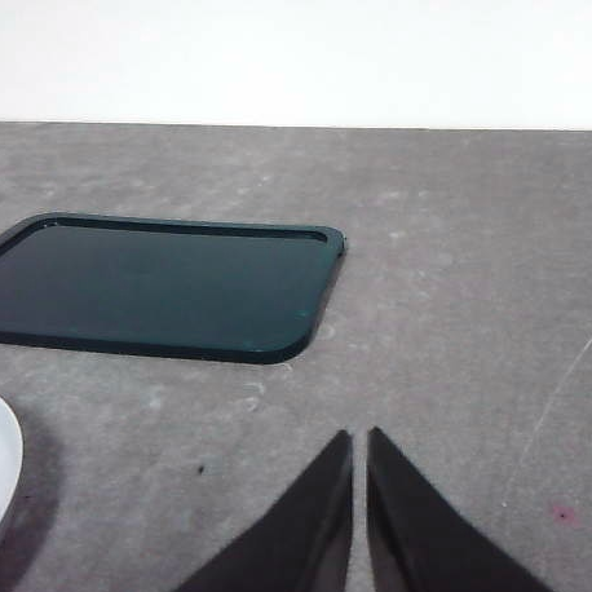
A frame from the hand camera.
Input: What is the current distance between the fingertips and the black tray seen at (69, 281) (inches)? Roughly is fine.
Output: ~14 inches
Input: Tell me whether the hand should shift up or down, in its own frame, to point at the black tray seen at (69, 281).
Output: down
